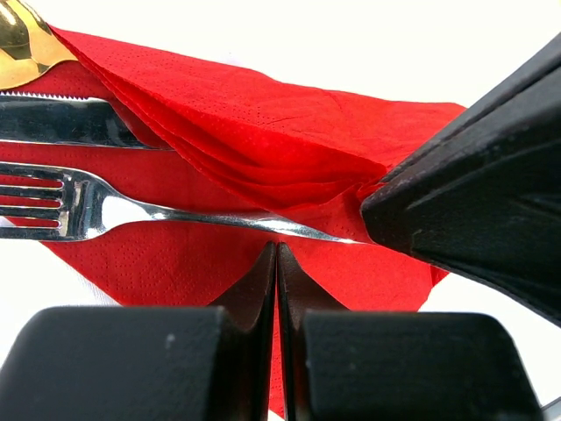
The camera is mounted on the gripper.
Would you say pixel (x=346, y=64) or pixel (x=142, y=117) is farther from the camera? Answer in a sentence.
Pixel (x=346, y=64) is the farther one.
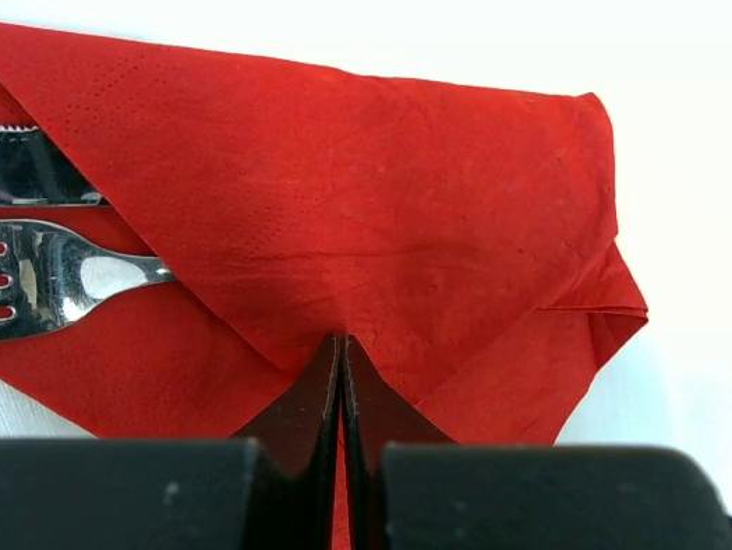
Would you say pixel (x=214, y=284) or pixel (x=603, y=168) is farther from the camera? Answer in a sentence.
Pixel (x=603, y=168) is the farther one.
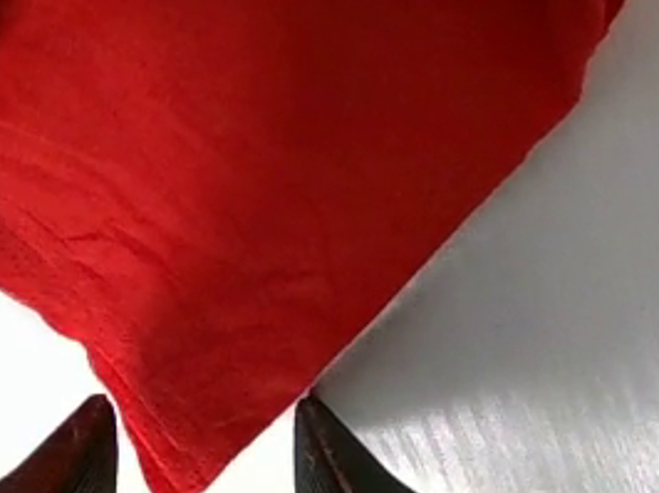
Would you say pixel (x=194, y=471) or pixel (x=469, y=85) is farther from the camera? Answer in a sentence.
Pixel (x=194, y=471) is the farther one.
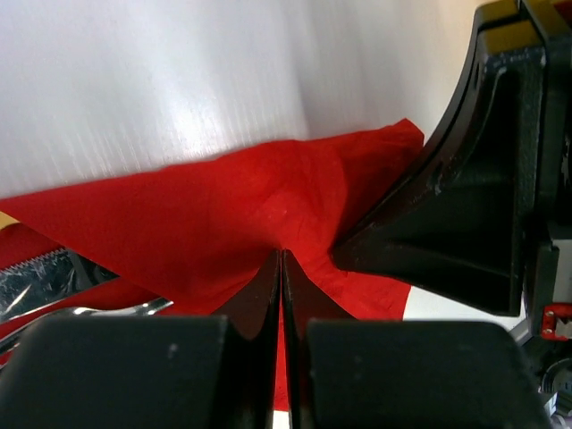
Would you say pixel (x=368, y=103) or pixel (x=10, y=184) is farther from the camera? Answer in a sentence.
Pixel (x=368, y=103) is the farther one.
